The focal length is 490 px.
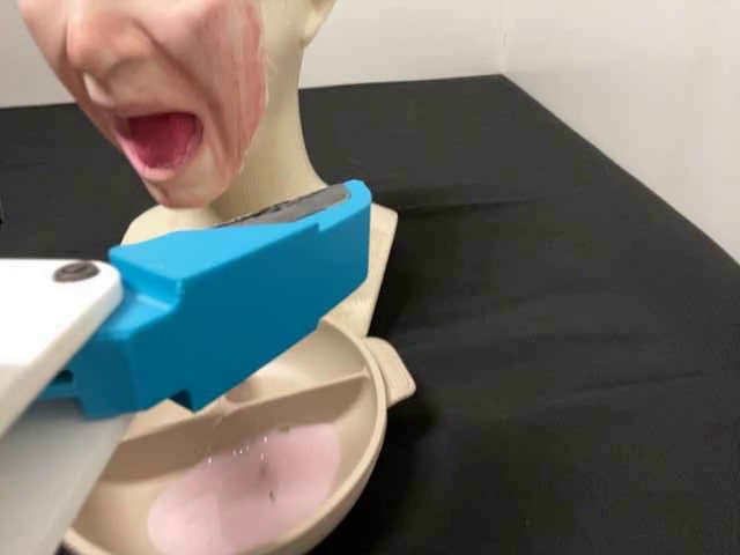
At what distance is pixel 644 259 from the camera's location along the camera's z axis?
0.439 meters

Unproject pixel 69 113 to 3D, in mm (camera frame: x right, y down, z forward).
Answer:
(-555, -283, 911)

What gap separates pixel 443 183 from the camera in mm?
589

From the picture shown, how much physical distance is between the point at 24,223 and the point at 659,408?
648mm

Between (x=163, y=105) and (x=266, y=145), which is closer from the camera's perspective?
(x=163, y=105)

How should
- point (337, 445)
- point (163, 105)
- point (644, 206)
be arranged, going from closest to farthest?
point (163, 105) < point (337, 445) < point (644, 206)

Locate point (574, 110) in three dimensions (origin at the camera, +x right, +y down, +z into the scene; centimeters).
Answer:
(27.4, -22.3, 69.9)

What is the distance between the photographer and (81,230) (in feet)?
1.814

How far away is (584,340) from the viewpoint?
36.3 centimetres

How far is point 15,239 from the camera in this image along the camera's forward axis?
545 mm

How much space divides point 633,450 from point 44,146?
2.874 feet

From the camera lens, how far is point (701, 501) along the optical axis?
26.4 centimetres

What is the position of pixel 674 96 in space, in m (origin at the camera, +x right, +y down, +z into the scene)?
(0.292, -0.171, 0.496)

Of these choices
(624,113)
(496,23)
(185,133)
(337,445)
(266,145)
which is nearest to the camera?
(185,133)

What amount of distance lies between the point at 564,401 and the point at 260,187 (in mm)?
243

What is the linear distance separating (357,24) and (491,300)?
71.8cm

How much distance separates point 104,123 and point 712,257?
0.468m

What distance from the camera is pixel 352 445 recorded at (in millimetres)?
285

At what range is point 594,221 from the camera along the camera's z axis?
1.625ft

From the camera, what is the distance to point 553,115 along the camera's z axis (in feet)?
2.468

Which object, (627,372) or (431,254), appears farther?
(431,254)

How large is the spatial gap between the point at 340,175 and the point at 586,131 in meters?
0.333

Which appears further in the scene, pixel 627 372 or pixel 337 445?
pixel 627 372
